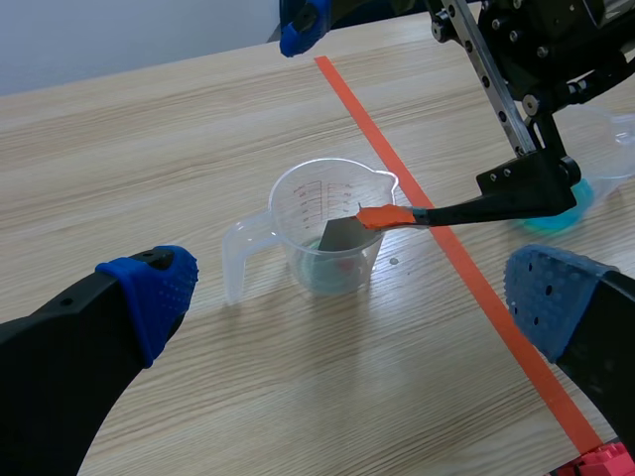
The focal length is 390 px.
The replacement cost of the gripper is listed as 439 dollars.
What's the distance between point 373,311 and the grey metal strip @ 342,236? 0.086 m
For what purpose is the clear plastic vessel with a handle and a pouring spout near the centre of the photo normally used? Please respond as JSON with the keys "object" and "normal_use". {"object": "measuring cup", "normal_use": "measuring and pouring liquids or loose ingredients"}
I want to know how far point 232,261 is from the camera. 0.305 m
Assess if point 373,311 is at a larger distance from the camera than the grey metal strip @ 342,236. yes
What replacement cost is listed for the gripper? 439 dollars
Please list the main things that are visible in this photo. Clear plastic cups, robot grippers, orange-red tape, wooden-looking tabletop
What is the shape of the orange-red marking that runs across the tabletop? It is a long, narrow, straight strip.
